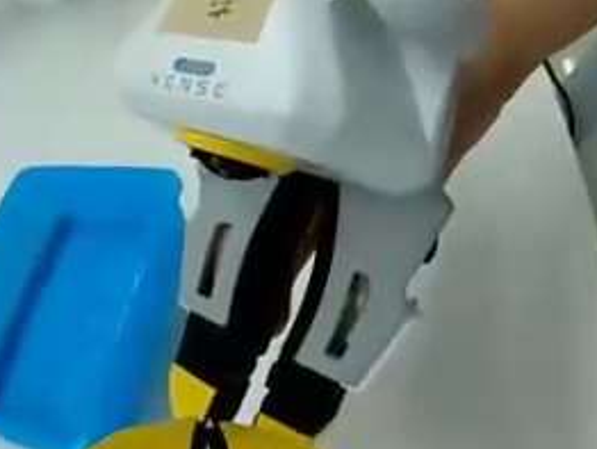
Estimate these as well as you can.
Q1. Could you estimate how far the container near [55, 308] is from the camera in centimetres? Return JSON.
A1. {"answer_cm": 27.9}

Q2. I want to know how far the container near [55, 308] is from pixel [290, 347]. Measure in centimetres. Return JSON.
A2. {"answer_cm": 19.8}

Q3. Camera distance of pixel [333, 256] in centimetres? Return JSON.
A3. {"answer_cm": 14.6}

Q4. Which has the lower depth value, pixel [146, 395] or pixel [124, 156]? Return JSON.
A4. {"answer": "pixel [146, 395]"}

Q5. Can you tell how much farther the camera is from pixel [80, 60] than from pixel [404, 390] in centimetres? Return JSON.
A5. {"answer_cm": 21.8}

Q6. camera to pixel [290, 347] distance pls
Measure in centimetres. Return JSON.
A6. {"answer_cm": 15.4}

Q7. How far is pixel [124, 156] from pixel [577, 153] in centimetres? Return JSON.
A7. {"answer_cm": 36.2}

